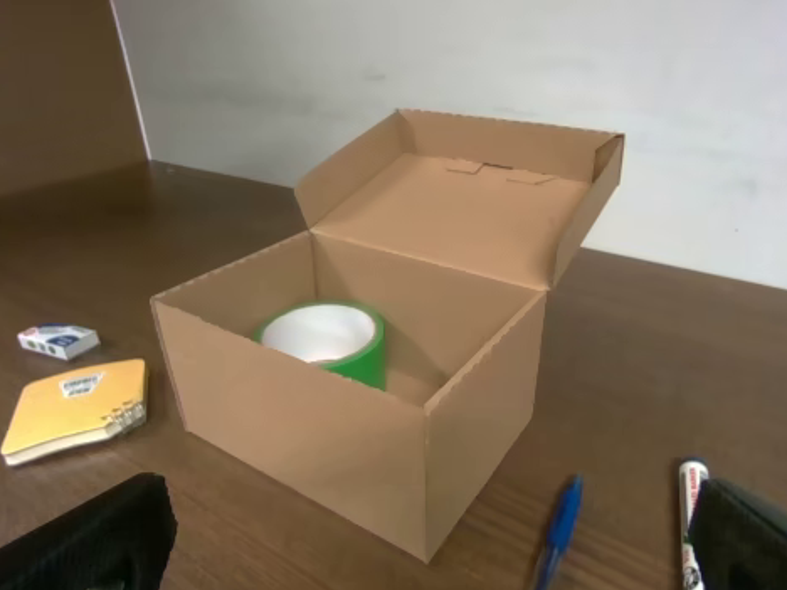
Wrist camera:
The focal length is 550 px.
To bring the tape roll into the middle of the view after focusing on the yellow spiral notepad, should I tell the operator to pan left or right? right
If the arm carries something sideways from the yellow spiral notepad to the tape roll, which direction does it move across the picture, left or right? right
